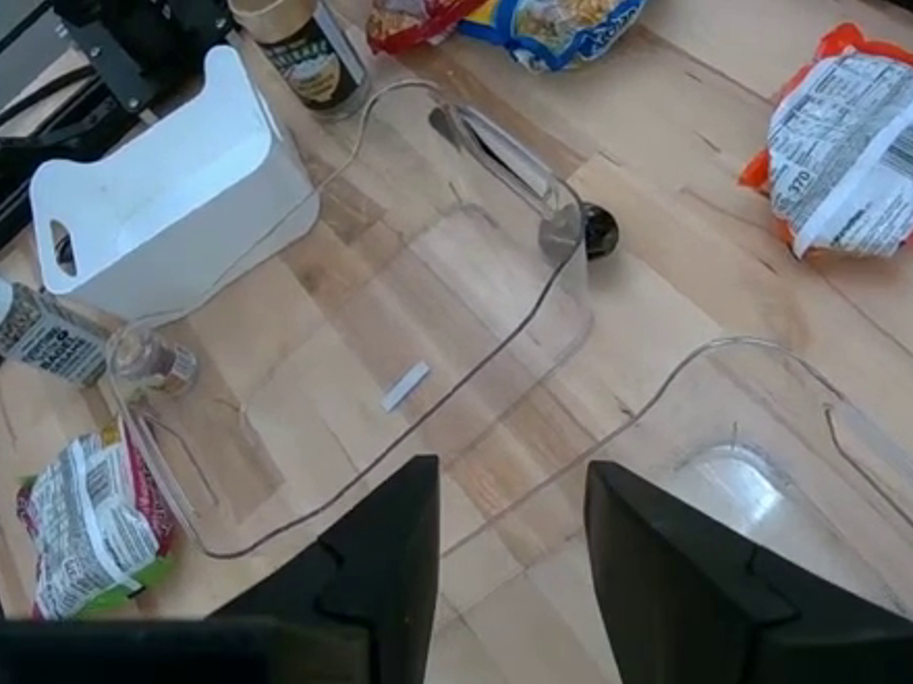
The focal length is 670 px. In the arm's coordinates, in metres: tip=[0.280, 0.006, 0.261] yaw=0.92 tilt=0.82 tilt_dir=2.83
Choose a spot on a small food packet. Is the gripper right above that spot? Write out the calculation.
Small food packet: at (889, 129)
Where the gripper would land: (655, 606)
Offset right in the picture ≈ 0.149 m
Offset up in the picture ≈ 0.234 m
Picture right, in the arm's axes = (cos(yaw), sin(yaw)) = (cos(0.92), sin(0.92)) = (0.606, 0.796)
Picture up, in the arm's axes = (-sin(yaw), cos(yaw)) = (-0.796, 0.606)
Move = offset right * picture right + offset up * picture up = 0.149 * (0.606, 0.796) + 0.234 * (-0.796, 0.606) = (-0.096, 0.260) m
Target = tip + move = (0.280, 0.006) + (-0.096, 0.260) = (0.184, 0.266) m
Length of the move = sqrt((-0.096)^2 + 0.260^2) = 0.277 m
Lined up (within 0.02 m)? 0.277 >= 0.02, so no
